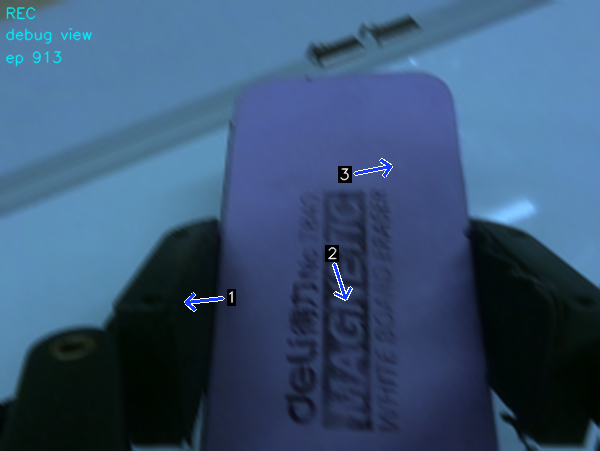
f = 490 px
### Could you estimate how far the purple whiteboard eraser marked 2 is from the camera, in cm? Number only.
9

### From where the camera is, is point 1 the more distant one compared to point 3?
No.

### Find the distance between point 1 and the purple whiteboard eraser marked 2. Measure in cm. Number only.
3

